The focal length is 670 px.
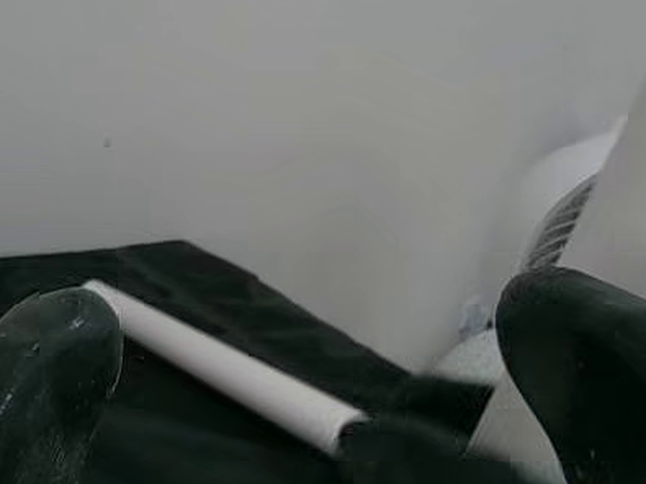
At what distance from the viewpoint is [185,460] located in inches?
15.07

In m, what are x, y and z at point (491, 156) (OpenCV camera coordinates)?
(0.221, -0.114, 0.894)

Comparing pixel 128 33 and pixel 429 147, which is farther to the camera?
pixel 429 147

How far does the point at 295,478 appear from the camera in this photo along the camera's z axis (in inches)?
15.71

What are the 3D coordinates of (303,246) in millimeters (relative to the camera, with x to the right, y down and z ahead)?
(-26, 6, 846)

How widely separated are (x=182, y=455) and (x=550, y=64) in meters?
0.716

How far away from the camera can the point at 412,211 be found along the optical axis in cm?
90.0

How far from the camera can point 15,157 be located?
0.514 meters

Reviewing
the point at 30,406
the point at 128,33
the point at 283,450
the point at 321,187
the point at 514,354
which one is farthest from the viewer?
the point at 321,187

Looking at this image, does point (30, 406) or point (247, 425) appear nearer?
point (30, 406)

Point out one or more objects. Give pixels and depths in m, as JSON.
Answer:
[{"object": "loose leg", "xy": [215, 365], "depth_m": 0.445}]

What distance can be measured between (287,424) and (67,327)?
1.182 ft

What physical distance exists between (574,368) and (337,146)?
734 mm

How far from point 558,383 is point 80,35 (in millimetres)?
513

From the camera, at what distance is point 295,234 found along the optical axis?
0.830 metres

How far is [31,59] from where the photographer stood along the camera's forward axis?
0.488 meters

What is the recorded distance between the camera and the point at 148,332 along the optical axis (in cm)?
46.3

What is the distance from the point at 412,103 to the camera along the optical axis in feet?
2.722
